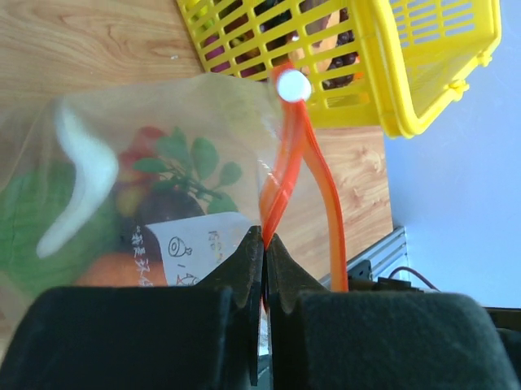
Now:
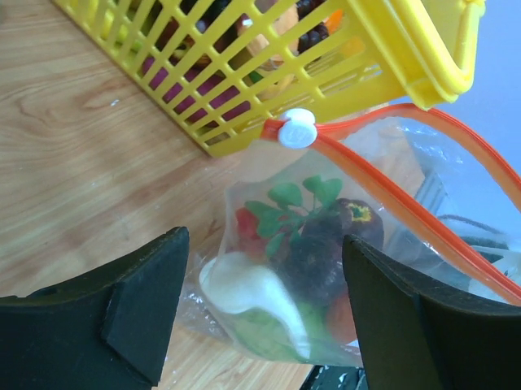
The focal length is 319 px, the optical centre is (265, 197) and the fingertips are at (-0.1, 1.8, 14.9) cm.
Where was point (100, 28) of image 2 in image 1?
[188, 1]
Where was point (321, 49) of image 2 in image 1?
[337, 72]
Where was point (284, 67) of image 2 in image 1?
[308, 77]
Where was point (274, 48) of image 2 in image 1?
[307, 61]
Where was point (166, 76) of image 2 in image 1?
[221, 53]
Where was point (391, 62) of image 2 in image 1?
[376, 96]
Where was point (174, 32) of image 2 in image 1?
[242, 24]
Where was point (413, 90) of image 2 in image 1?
[383, 120]
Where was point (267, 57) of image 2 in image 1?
[299, 66]
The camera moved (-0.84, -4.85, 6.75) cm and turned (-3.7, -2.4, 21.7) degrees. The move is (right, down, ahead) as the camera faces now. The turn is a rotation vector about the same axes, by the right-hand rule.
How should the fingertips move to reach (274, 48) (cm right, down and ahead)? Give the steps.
Same point in image 1: (307, 61)
Lens distortion: small
Corrected for the turn = (307, 61) rotated by (3.7, 2.4, -21.7) degrees = (263, 27)
Parallax in y = 27 − 48 = -21 px
Pixels from centre = 27 − 197 = -170 px
Depth = (focal length × move down − pixels from centre × move ahead) / parallax = (319 × (-4.85) − (-170) × 6.75) / (-21) = (-1547.15 − (-1147.5)) / (-21) = -399.65 / (-21) = 19.0 cm
Right of the camera = (x − centre x) × depth / focal length = (274 − 265) × 19.0 / 319 = 0.5 cm
Down from the camera = (y − centre y) × depth / focal length = (48 − 197) × 19.0 / 319 = -8.9 cm
Offset = (right, down, depth) − fingertips = (0.5, -8.9, 19.0) − (-0.1, 1.8, 14.9) = (0.6, -10.7, 4.1) cm
Is that point where the fingertips would close? no
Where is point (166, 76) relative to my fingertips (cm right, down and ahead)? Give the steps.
Same point in image 1: (221, 53)
Lens distortion: small
Corrected for the turn = (221, 53) rotated by (3.7, 2.4, -21.7) degrees = (178, 54)
Parallax in y = 54 − 76 = -22 px
Pixels from centre = 54 − 197 = -143 px
Depth = (focal length × move down − pixels from centre × move ahead) / parallax = (319 × (-4.85) − (-143) × 6.75) / (-22) = (-1547.15 − (-965.25)) / (-22) = -581.9 / (-22) = 26.4 cm
Right of the camera = (x − centre x) × depth / focal length = (166 − 265) × 26.4 / 319 = -8.2 cm
Down from the camera = (y − centre y) × depth / focal length = (76 − 197) × 26.4 / 319 = -10.0 cm
Offset = (right, down, depth) − fingertips = (-8.2, -10.0, 26.4) − (-0.1, 1.8, 14.9) = (-8.1, -11.8, 11.5) cm
Is that point where the fingertips would close? no
